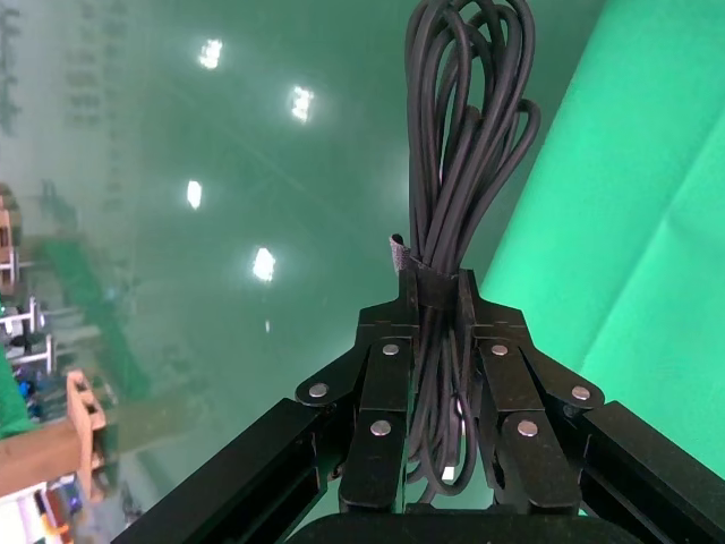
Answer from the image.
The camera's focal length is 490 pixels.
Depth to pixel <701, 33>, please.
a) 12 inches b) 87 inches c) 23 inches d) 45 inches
a
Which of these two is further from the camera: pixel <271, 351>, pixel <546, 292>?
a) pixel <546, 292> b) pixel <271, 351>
b
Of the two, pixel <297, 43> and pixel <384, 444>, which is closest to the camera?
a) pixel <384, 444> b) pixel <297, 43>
a
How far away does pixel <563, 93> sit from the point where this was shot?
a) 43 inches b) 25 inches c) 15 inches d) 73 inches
c
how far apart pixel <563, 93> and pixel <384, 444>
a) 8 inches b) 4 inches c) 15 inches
c
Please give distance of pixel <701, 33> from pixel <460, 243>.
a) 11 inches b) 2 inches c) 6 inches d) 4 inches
a
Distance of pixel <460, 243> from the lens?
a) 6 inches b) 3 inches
a
